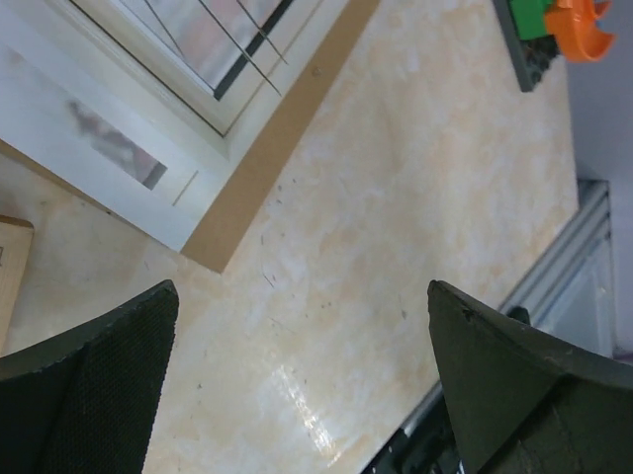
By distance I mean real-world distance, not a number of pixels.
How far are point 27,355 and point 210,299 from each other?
0.436 ft

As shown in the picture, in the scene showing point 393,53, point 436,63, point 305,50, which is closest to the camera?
point 305,50

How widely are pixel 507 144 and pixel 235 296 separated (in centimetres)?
27.3

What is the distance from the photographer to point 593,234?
515 millimetres

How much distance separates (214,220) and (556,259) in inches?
15.81

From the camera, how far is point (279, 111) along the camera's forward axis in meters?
0.22

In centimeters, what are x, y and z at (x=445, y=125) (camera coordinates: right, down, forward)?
(9.3, -8.0, 30.9)

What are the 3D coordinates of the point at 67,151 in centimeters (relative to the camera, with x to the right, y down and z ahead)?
(-9.4, -3.2, 15.8)

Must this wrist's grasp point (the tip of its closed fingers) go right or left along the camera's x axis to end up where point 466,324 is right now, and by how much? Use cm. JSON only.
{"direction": "right", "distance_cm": 4.5}

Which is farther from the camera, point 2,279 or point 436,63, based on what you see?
point 436,63

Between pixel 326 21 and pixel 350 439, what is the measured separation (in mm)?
271

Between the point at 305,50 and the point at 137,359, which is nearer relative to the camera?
the point at 137,359

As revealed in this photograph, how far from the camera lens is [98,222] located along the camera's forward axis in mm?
175

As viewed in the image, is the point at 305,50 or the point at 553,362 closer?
the point at 553,362

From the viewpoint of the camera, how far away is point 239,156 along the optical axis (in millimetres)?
208

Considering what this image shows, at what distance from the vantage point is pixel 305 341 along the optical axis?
25.9cm

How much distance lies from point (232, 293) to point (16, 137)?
0.12 meters

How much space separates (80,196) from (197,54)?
0.258 feet

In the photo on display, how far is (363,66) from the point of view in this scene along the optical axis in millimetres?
251

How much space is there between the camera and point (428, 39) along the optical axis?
0.28 metres

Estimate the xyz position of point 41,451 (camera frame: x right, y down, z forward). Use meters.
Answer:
(-0.045, 0.035, 0.068)

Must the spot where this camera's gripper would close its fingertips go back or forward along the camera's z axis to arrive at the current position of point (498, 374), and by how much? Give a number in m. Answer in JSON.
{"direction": "back", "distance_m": 0.052}

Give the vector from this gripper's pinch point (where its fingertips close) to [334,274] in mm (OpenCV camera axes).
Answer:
(16, 4, 116)

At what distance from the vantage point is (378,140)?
0.884ft

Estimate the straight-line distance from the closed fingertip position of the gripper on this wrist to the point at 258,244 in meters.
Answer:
0.08

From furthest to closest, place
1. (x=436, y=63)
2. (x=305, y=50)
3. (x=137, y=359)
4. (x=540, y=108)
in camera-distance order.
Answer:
(x=540, y=108)
(x=436, y=63)
(x=305, y=50)
(x=137, y=359)

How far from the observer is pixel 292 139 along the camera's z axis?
226mm
